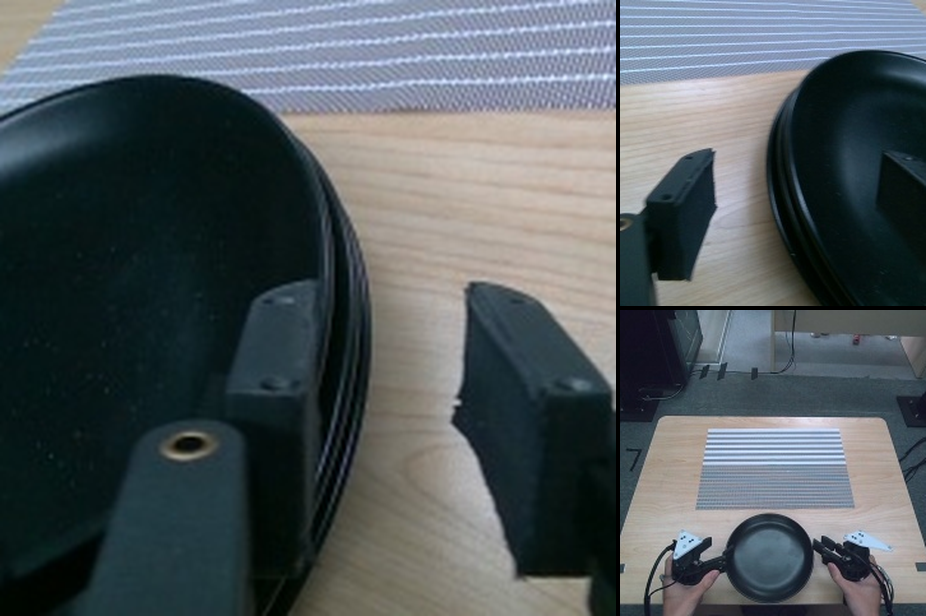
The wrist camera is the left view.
| which farther the placemat @ x=611, y=19 vs the surface at x=549, y=236 | The placemat @ x=611, y=19 |
| the surface at x=437, y=484 distance to camera | 5.8 inches |
| d(the placemat @ x=611, y=19, the surface at x=549, y=236) | 3.4 inches |
| the surface at x=106, y=42 depth from viewpoint | 13.8 inches |
| spatial distance the surface at x=178, y=159 to the surface at x=233, y=400 | 5.5 inches |
| the surface at x=110, y=326 to the surface at x=437, y=484 dist | 4.1 inches |
